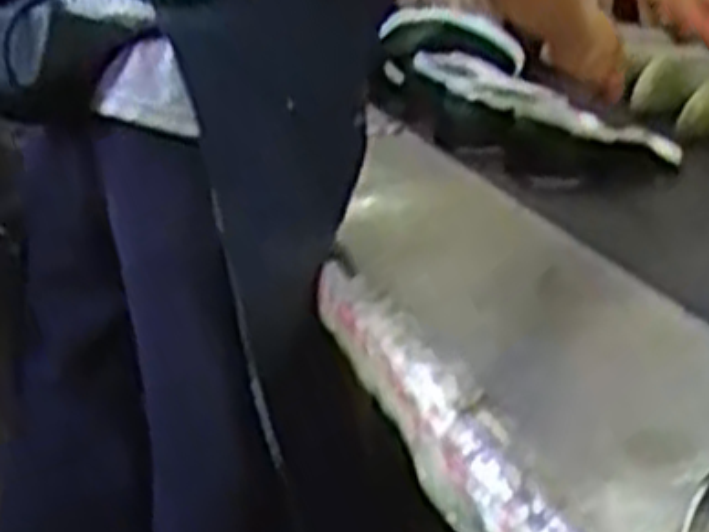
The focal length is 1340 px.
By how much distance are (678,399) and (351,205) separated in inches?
17.65

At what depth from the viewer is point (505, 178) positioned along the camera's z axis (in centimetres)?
154.4

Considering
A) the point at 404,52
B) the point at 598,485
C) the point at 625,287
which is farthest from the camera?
the point at 404,52

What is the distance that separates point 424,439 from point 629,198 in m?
0.587

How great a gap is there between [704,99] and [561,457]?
935 mm

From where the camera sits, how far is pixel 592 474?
79.4cm

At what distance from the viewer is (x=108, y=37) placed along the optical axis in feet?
3.316

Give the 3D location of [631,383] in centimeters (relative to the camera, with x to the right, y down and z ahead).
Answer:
(18.5, 7.8, 88.7)

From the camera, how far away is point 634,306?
1024 mm

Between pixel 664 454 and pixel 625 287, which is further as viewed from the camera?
pixel 625 287

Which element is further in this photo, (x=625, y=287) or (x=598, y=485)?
(x=625, y=287)

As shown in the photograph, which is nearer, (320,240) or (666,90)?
(320,240)

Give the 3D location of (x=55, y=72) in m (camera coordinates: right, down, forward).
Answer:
(-0.230, -0.150, 1.071)

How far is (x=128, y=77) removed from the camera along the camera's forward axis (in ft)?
3.368

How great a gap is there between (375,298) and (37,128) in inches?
13.62

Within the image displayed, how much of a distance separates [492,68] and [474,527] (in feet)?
3.353

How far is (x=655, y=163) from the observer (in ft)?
4.931

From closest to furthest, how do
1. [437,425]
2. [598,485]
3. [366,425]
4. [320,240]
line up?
[598,485] < [437,425] < [320,240] < [366,425]

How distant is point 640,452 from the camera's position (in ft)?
2.600

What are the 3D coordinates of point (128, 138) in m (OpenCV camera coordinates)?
(-0.172, -0.098, 1.053)

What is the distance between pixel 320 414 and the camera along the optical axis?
1359 millimetres

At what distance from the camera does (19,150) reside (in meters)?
1.219

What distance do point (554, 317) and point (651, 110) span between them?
0.759 meters
